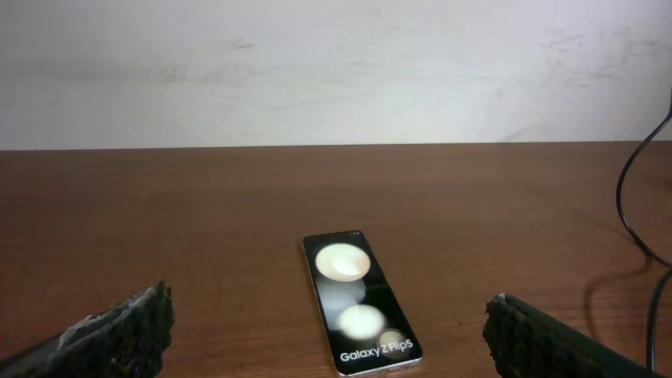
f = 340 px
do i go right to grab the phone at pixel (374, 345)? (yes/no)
Yes
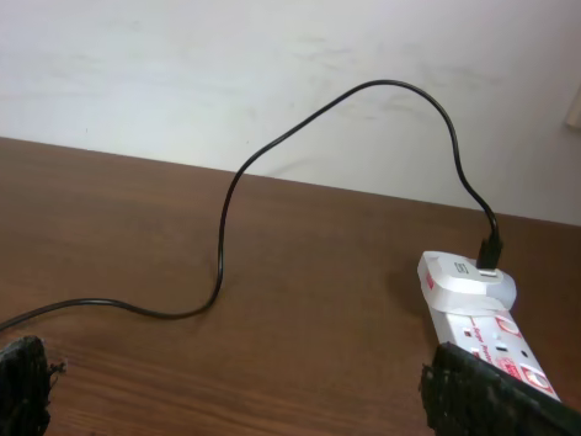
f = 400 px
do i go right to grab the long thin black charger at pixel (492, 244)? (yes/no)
Yes
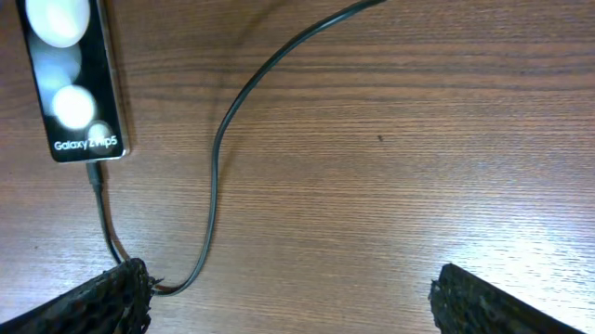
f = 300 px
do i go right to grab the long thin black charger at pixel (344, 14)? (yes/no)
Yes
